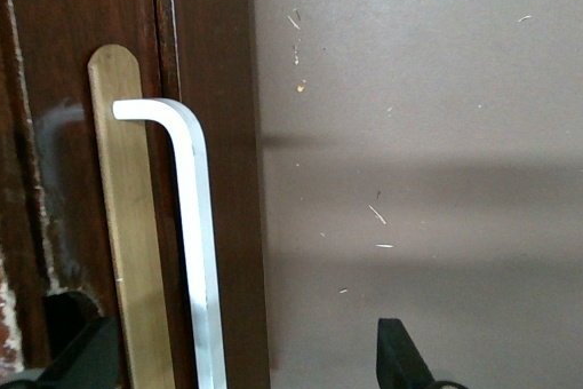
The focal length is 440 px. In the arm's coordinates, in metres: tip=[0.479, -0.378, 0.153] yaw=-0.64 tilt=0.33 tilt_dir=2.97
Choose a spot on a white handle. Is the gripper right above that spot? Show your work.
White handle: pixel (199, 260)
Spot straight below the gripper: (327, 198)
Error right in the image ≈ -0.022 m
Error up in the image ≈ 0.022 m, ignoring height (the point only appears below the landing spot because of the viewpoint)
Image right, in the arm's axes = (cos(yaw), sin(yaw)) = (cos(-0.64), sin(-0.64)) = (0.802, -0.597)
Image up, in the arm's axes = (-sin(yaw), cos(yaw)) = (0.597, 0.802)
Move = error right * image right + error up * image up = -0.022 * (0.802, -0.597) + 0.022 * (0.597, 0.802) = (-0.005, 0.031) m
Goal = tip + move = (0.479, -0.378) + (-0.005, 0.031) = (0.474, -0.347) m
Distance to move = sqrt((-0.005)^2 + 0.031^2) = 0.031 m
Lined up (within 0.02 m)? 0.031 >= 0.02, so no
